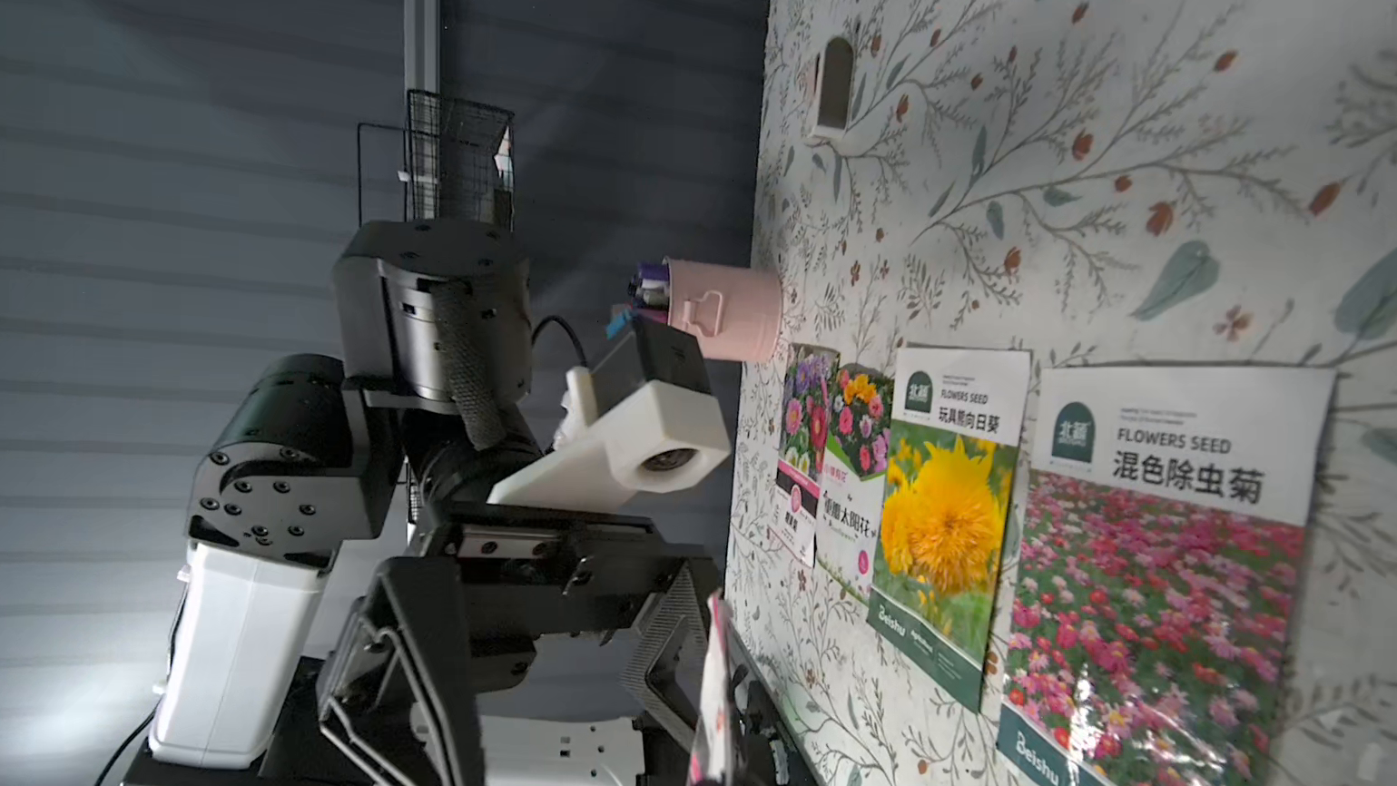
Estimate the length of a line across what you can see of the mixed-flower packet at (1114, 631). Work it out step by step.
True size ~ 11.0 cm
Endpoints: (1011, 615), (1288, 658)
Size in pixels = sqrt((1288 - 1011)**2 + (658 - 615)**2) = 280 px
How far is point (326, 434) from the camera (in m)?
0.250
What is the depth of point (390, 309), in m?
0.238
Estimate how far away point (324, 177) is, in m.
0.646
